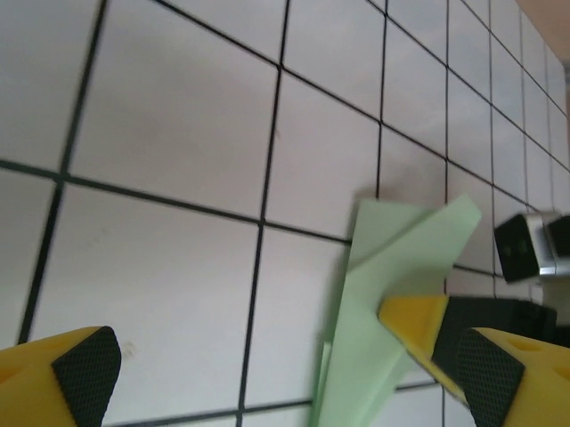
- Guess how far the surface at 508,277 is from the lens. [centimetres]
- Around 23.5 cm
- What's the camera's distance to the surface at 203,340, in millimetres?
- Around 173 mm
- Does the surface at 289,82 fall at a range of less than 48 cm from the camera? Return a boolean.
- True
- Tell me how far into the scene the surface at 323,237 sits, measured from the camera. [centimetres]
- Around 23.0 cm
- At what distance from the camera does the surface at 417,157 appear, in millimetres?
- Around 306 mm
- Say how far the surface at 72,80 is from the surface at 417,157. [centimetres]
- Around 26.0 cm
